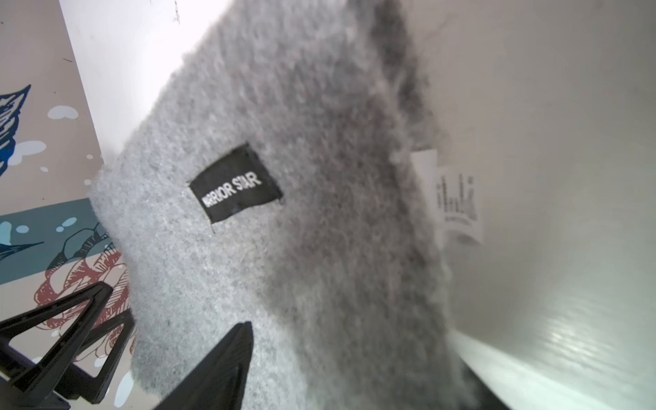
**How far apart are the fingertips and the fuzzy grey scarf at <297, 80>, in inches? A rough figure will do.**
~4in.

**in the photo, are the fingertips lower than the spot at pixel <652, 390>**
No.

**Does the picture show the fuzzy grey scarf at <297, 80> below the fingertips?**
No.

